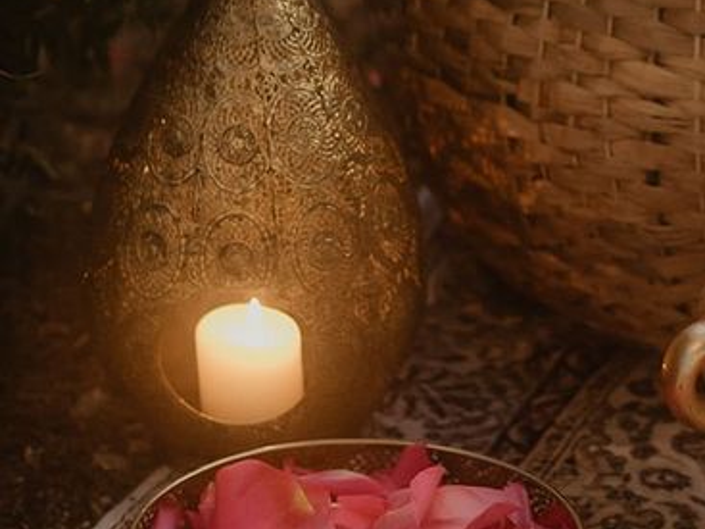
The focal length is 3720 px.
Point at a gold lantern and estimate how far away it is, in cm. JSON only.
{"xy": [254, 222], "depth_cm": 195.7}
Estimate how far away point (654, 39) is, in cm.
200.1
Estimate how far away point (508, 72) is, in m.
2.05
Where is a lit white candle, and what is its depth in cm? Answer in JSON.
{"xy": [248, 362], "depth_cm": 196.1}
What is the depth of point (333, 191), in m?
1.97
